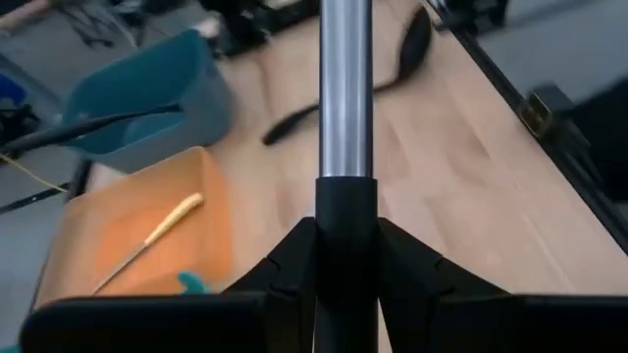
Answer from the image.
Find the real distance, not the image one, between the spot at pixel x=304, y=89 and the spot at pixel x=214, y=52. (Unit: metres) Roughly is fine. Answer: About 0.25 metres.
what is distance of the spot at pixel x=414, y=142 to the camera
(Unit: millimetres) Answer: Roughly 454 millimetres.
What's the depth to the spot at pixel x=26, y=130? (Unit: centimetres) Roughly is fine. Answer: Maybe 262 centimetres.
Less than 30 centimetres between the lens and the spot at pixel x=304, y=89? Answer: no
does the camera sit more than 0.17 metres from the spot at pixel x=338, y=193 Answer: no
